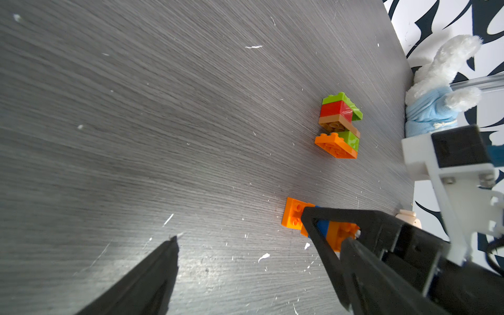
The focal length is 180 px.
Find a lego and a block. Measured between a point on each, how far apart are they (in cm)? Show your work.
Lego: at (335, 122), depth ≈ 24.4 cm
Block: at (333, 143), depth ≈ 23.4 cm
Difference across the image ≈ 2.8 cm
Depth difference = 24.4 − 23.4 = 1.0 cm
Distance = √(difference across the image² + depth difference²) = √(2.8² + 1.0²) = 3.0 cm
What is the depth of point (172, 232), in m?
0.139
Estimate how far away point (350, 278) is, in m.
0.087
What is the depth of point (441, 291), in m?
0.101
